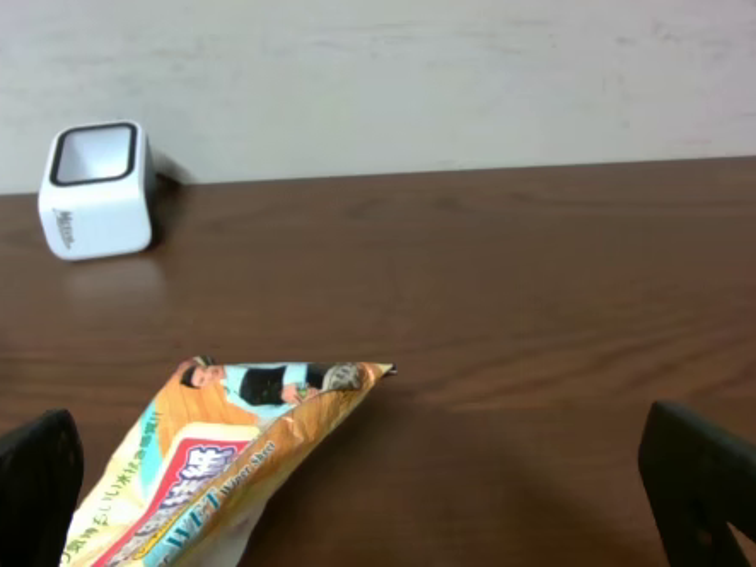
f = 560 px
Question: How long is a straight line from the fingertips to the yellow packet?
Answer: 6.8 inches

